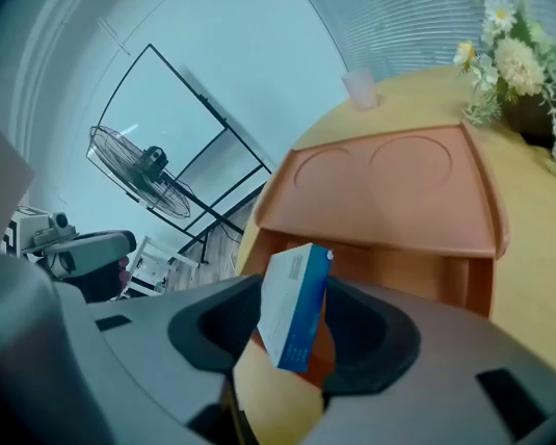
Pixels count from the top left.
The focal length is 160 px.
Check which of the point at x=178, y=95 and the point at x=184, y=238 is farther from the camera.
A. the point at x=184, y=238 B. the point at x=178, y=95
A
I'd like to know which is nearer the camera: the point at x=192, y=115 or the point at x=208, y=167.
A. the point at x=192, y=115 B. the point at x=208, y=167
A
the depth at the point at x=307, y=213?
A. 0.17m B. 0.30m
A
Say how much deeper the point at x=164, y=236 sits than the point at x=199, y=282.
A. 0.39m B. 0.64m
A
